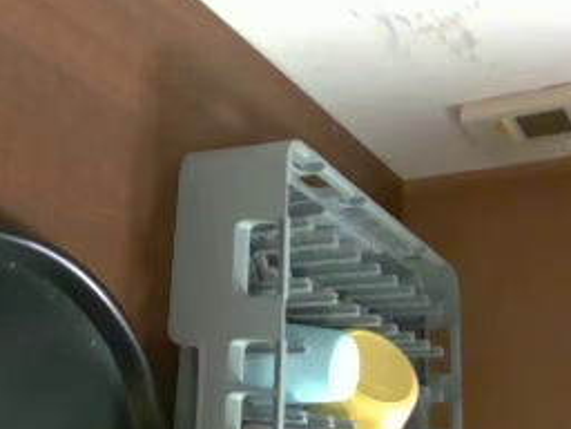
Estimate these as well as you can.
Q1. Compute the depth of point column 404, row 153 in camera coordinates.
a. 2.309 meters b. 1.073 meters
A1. b. 1.073 meters

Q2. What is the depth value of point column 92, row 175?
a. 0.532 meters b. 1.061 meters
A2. a. 0.532 meters

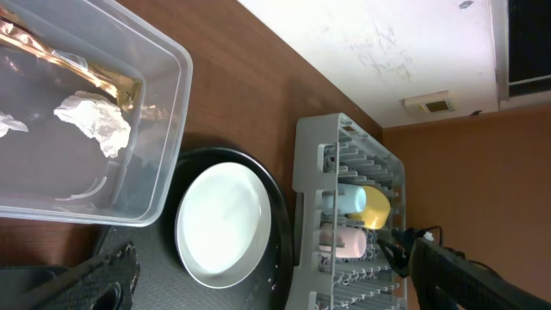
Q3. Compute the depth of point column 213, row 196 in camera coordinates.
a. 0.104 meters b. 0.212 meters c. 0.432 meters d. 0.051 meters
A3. c. 0.432 meters

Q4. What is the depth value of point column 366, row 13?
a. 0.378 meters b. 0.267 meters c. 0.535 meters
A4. c. 0.535 meters

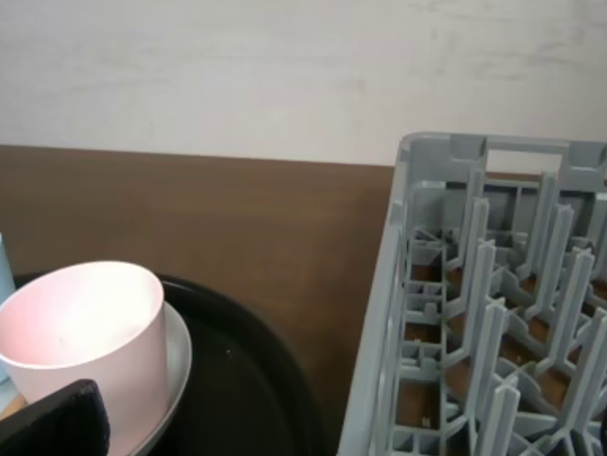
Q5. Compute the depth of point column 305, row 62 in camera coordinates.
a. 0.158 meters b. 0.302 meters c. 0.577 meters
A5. c. 0.577 meters

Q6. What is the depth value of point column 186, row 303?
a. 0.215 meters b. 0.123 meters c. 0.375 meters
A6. c. 0.375 meters

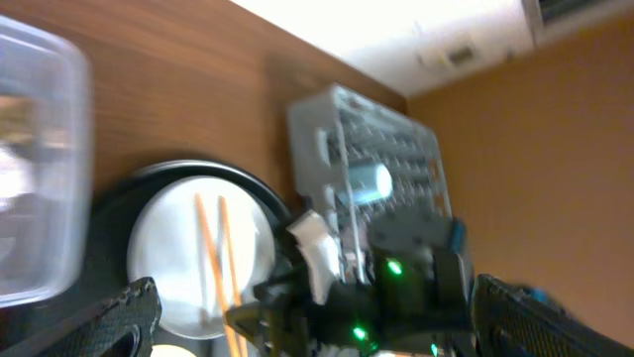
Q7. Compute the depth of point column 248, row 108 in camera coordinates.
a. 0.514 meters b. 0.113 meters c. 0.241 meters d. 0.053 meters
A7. a. 0.514 meters

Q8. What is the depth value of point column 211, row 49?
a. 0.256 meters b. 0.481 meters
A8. b. 0.481 meters

